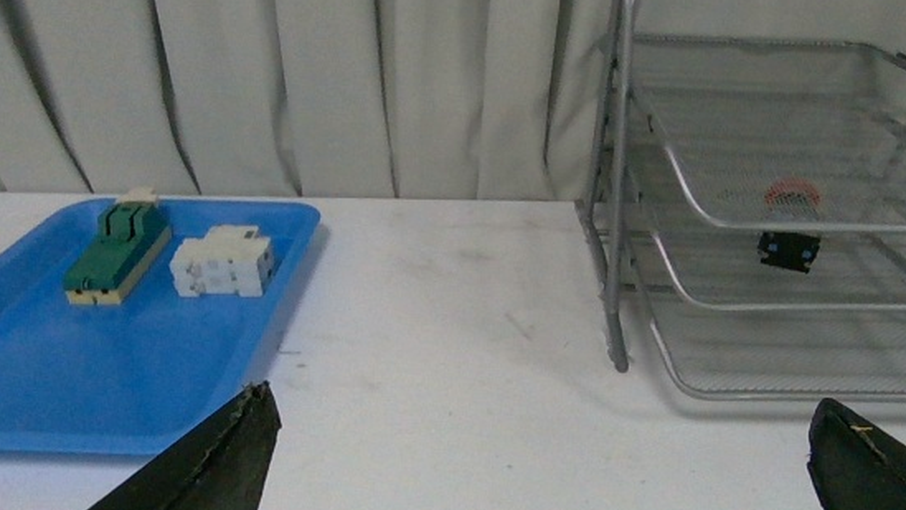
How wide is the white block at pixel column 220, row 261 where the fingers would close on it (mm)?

About 85 millimetres

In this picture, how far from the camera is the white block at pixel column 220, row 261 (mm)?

About 557 millimetres

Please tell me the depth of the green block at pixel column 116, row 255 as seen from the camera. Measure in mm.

About 575 millimetres

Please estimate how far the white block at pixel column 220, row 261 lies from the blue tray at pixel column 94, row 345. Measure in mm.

About 115 millimetres

